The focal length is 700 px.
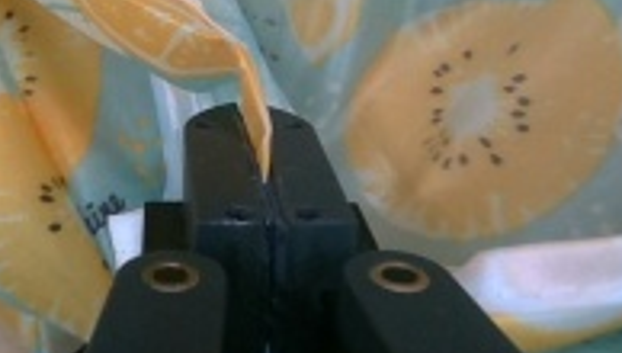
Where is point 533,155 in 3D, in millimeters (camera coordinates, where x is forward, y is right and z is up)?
(127, 37, 4)

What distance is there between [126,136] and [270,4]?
0.044 m

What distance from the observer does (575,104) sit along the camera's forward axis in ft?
0.421

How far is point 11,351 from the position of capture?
0.338 feet

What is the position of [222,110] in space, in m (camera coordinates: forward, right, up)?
(0.111, -0.014, 0.011)

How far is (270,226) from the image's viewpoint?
0.083 meters

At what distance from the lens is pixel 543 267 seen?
10.0 centimetres

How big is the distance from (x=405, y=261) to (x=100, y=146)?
0.061 meters

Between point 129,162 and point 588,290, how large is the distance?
71 millimetres

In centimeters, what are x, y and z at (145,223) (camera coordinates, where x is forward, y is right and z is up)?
(8.8, -2.1, -0.6)

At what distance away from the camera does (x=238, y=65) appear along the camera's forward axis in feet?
0.347

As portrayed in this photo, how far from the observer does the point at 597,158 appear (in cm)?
12.7

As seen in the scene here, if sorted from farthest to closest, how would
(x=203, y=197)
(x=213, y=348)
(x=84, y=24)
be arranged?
(x=84, y=24) → (x=203, y=197) → (x=213, y=348)

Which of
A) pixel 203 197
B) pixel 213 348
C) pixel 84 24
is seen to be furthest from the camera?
pixel 84 24

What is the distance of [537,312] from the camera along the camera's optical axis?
9.9 cm

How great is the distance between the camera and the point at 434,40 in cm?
14.0

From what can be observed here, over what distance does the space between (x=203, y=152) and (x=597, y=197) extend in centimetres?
7.0

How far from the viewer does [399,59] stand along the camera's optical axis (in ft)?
0.455

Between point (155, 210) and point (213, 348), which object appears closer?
point (213, 348)

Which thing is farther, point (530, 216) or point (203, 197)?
point (530, 216)

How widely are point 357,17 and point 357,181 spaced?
0.113ft

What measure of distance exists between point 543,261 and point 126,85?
7.0cm
